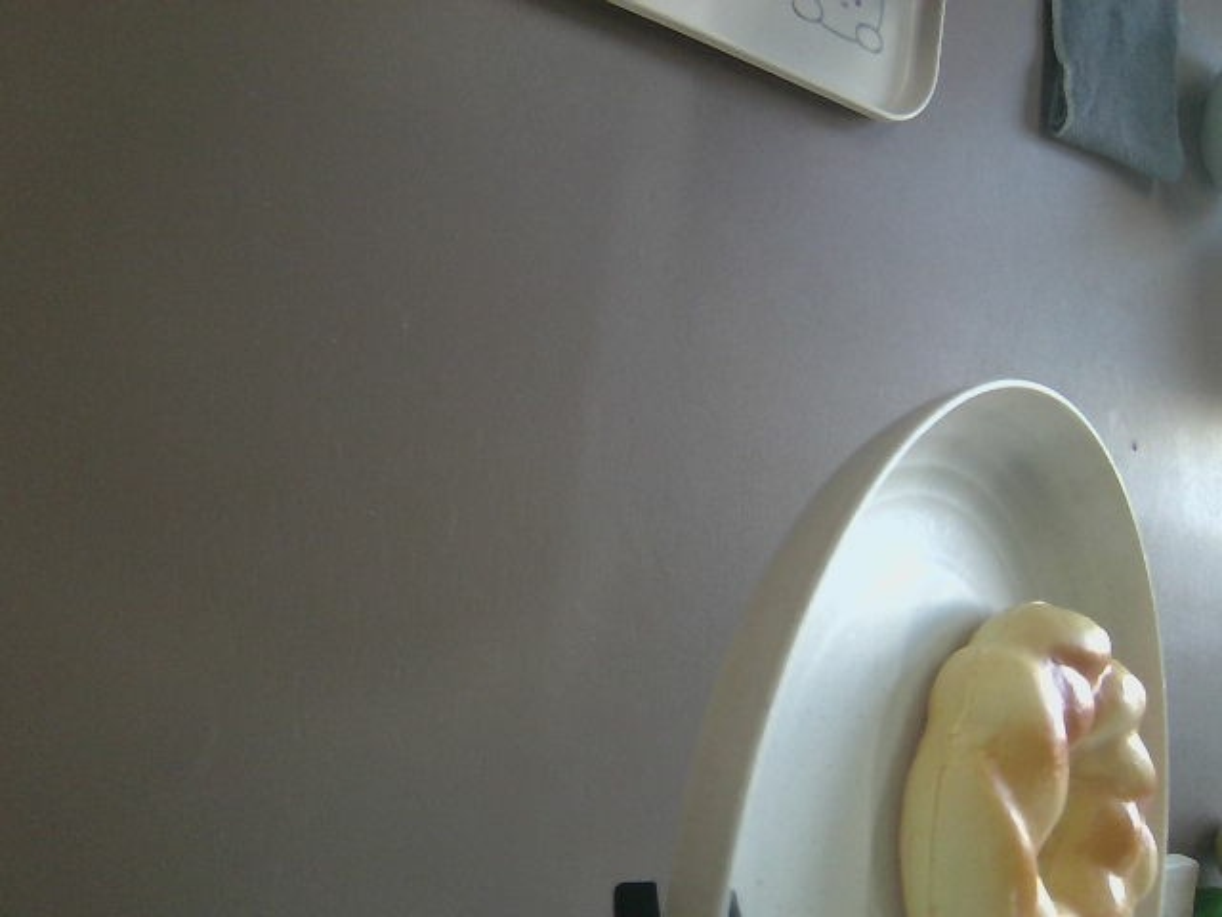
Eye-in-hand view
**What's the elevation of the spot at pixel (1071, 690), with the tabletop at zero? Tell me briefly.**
It's 0.213 m up.

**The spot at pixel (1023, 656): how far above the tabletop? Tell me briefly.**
It's 0.207 m up.

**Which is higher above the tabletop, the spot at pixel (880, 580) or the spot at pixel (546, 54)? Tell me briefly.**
The spot at pixel (880, 580) is higher.

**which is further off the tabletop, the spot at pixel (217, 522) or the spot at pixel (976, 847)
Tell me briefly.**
It's the spot at pixel (976, 847).

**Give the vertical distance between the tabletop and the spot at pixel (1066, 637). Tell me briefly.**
It's 0.209 m up.

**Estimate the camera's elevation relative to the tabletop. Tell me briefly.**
It's 0.321 m up.

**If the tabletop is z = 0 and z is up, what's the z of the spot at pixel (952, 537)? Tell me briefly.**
Its height is 0.192 m.

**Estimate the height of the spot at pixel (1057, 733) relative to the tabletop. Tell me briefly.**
Its height is 0.218 m.

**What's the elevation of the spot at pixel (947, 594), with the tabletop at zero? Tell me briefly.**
Its height is 0.192 m.

